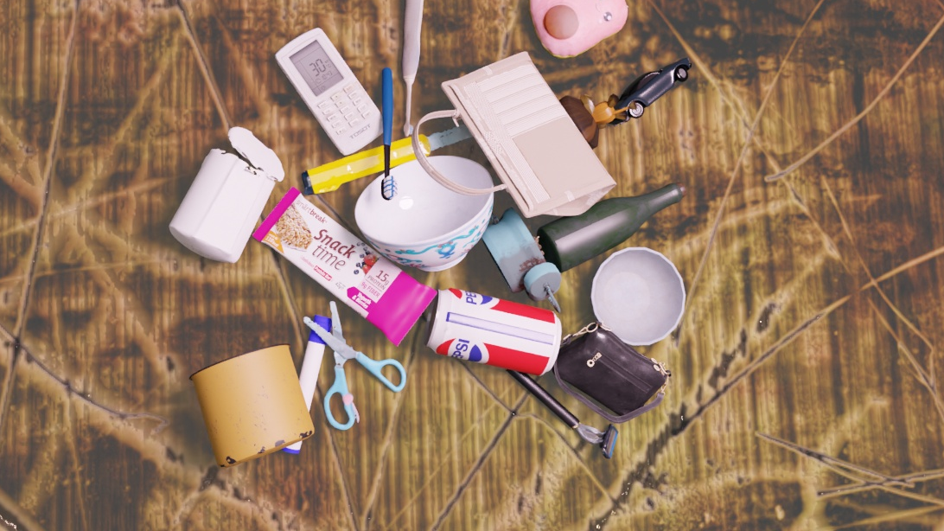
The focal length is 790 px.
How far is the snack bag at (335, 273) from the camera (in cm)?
82.9
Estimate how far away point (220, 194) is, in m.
0.767
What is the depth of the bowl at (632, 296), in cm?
87.5
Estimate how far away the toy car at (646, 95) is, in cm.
90.0
